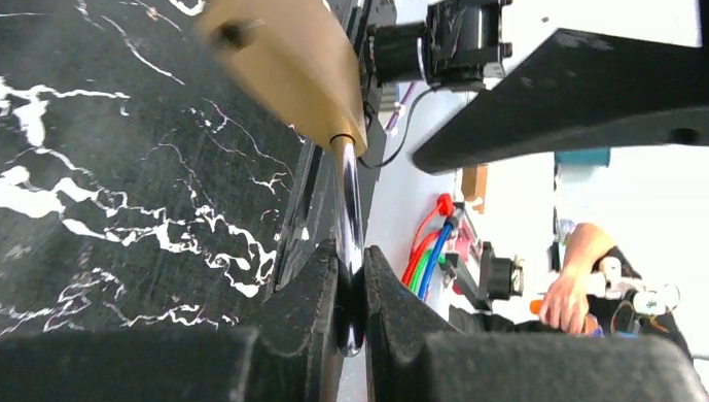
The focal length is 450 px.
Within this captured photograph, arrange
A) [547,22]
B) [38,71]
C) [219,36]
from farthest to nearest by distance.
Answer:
[547,22]
[38,71]
[219,36]

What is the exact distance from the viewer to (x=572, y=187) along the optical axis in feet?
8.480

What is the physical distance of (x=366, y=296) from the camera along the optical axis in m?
0.096

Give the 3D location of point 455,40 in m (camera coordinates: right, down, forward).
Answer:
(0.096, -0.152, 0.420)

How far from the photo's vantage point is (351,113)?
137mm

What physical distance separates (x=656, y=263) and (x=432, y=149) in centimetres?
275.8

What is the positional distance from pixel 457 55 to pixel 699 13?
0.307 meters

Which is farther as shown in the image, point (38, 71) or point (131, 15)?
point (131, 15)

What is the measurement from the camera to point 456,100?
90.5 centimetres

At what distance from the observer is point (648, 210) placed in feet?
8.021

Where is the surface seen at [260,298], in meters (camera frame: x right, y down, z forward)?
(-0.067, 0.070, 0.323)

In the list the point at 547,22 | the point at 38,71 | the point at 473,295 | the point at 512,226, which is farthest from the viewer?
the point at 512,226

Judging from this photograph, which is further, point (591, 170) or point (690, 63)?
point (591, 170)

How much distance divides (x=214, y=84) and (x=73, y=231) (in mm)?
122

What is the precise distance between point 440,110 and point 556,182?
2.024 metres

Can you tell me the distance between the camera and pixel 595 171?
257.1 cm

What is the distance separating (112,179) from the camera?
0.698 ft

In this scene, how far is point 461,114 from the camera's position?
0.165 metres

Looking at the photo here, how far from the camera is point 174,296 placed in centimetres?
24.9

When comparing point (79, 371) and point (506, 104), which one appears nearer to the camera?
point (79, 371)

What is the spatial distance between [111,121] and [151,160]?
0.094ft

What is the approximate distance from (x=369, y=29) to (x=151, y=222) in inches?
13.22

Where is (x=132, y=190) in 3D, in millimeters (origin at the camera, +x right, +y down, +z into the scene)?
(-111, -5, 223)
